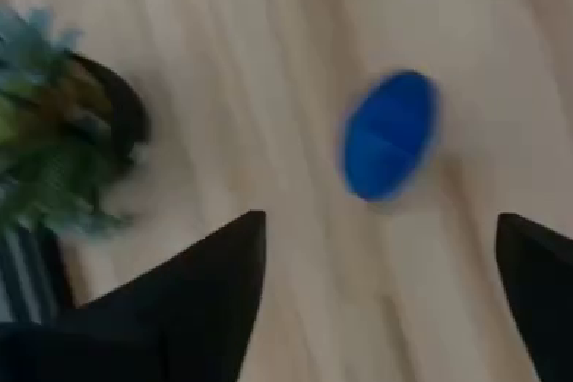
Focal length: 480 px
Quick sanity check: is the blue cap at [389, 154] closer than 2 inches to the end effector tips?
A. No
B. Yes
A.
